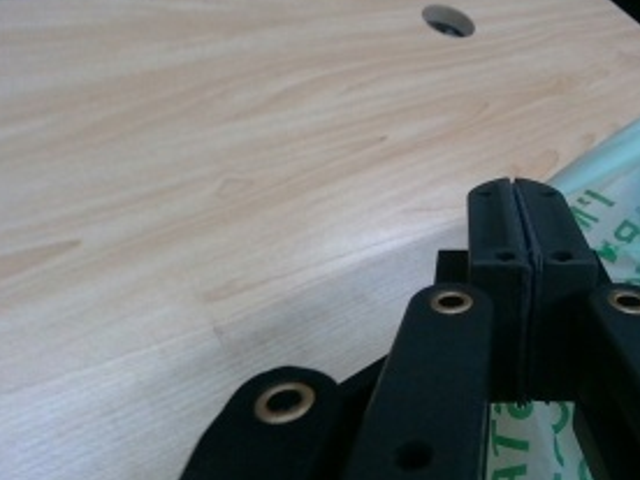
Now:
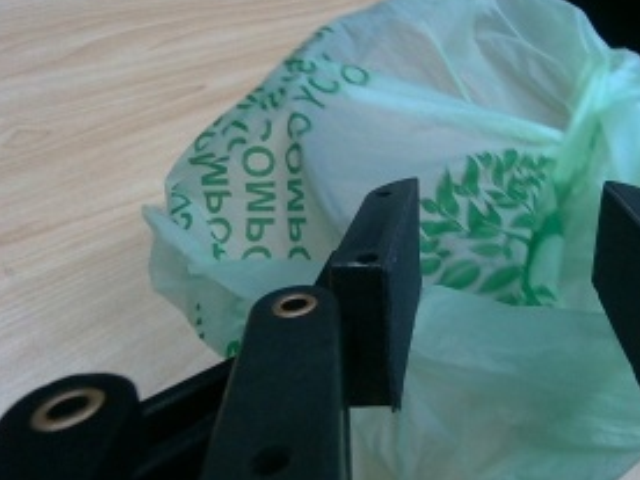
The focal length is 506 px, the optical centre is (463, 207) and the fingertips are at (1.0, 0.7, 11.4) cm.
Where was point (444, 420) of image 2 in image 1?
out of view
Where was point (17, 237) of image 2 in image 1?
[225, 294]
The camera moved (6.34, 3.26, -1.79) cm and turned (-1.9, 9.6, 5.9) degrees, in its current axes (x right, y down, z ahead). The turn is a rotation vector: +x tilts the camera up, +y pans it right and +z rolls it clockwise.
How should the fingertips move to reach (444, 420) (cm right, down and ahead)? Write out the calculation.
Same point in image 1: out of view, so can't triangulate
Depth by eye ≈ 10.9 cm
Right of the camera = (x - centre x) · depth / focal length = (444 - 463) · 10.9 / 506 = -0.4 cm
Down from the camera = (y - centre y) · depth / focal length = (420 - 207) · 10.9 / 506 = 4.6 cm
Offset = (right, down, depth) - fingertips = (-0.4, 4.6, 10.9) - (1.0, 0.7, 11.4) = (-1.4, 3.9, -0.5) cm
Would closing now pinch that exact spot? no
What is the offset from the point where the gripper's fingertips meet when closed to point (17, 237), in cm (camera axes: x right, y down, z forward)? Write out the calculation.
Same point in image 1: (225, 294)
Lens distortion: small
Without the rotation = (225, 294) rotated by (1.9, -9.6, -5.9) degrees = (124, 315)
Disparity in x = 124 - 17 = 107 px
Pixels from centre = 124 - 463 = -339 px
Depth = (focal length · move right - pixels from centre · move ahead) / disparity = (506 · 6.34 - (-339) · (-1.79)) / 107 = (3208.04 - 606.81) / 107 = 2601.23 / 107 = 24.3 cm
Right of the camera ≈ -21.7 cm
Down from the camera ≈ 1.5 cm
Offset = (right, down, depth) - fingertips = (-21.7, 1.5, 24.3) - (1.0, 0.7, 11.4) = (-22.7, 0.8, 12.9) cm
Would closing now pinch that exact spot? no
